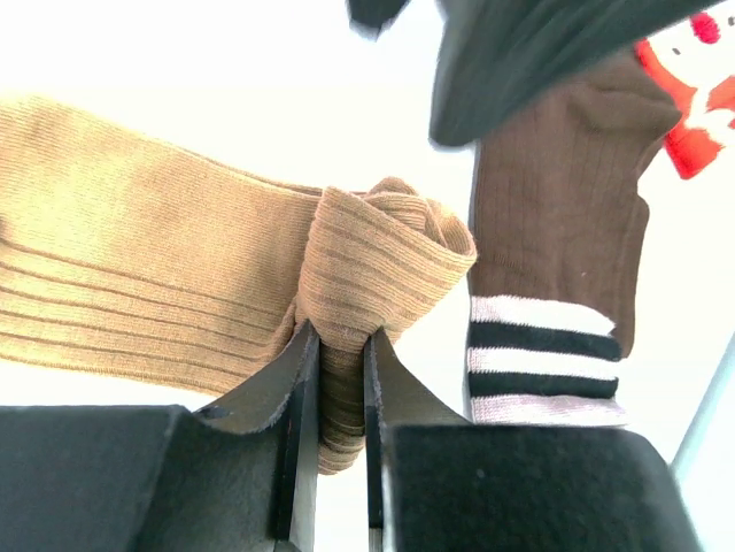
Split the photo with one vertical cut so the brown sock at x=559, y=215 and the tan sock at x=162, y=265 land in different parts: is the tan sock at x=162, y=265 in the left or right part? Left
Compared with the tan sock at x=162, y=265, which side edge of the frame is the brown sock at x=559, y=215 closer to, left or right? Right
